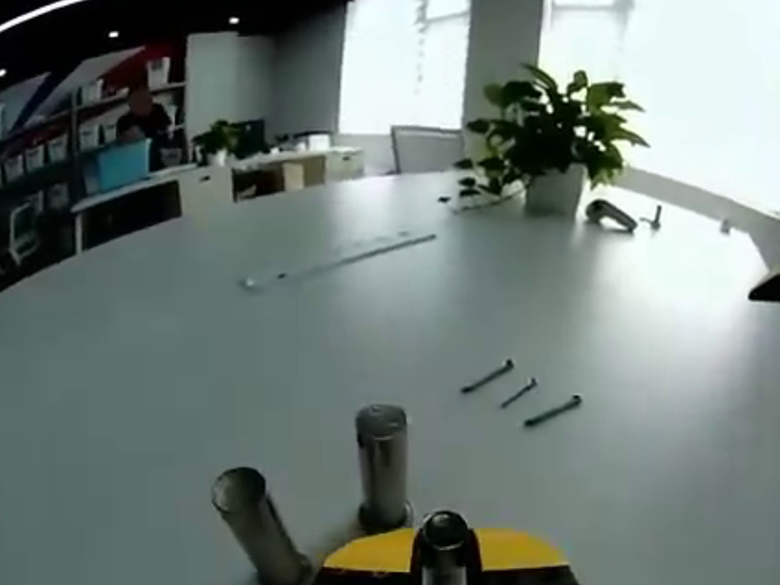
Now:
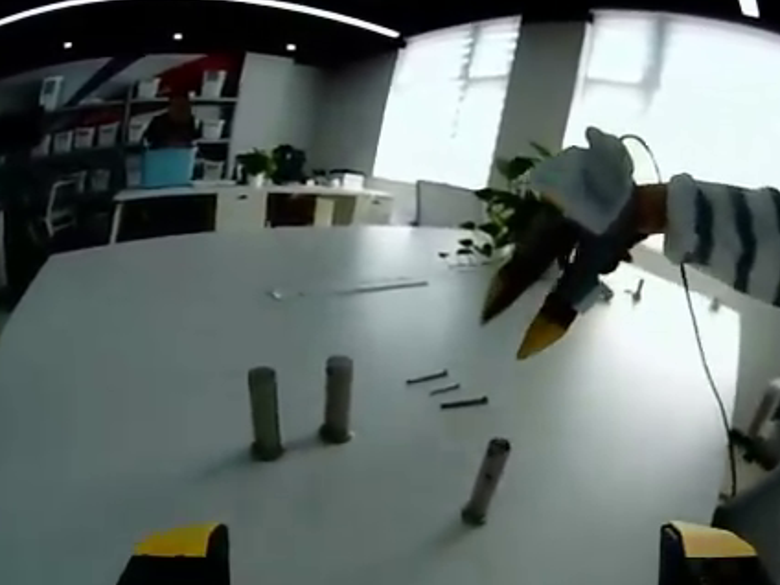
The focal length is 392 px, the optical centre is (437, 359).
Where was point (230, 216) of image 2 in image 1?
[196, 199]
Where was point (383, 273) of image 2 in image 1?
[379, 231]
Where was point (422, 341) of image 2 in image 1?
[458, 316]
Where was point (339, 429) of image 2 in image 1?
[391, 512]
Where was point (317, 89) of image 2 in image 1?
[267, 56]
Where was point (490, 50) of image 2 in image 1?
out of view
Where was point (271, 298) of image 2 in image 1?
[246, 288]
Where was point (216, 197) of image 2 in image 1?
[177, 184]
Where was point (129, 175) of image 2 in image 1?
[87, 182]
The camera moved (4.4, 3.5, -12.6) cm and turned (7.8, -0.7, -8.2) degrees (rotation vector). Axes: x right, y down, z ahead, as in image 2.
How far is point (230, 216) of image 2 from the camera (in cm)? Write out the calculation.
Match in image 1: (196, 199)
Lens distortion: too large to triangulate
Estimated depth ≈ 243.0 cm
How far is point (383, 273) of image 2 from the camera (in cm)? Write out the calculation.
Match in image 1: (379, 231)
Lens distortion: small
With the camera's turn undone = (379, 231) rotated by (-7.8, 0.7, 8.2) degrees = (400, 282)
Shift in x = 400 - 383 = 17 px
Pixels from centre = 400 - 437 = -37 px
Depth = (focal length × move right - pixels from centre × move ahead) / shift = (392 × 4.4 - (-37) × (-12.6)) / 17 = (1724.8 - 466.2) / 17 = 1258.6 / 17 = 74.0 cm
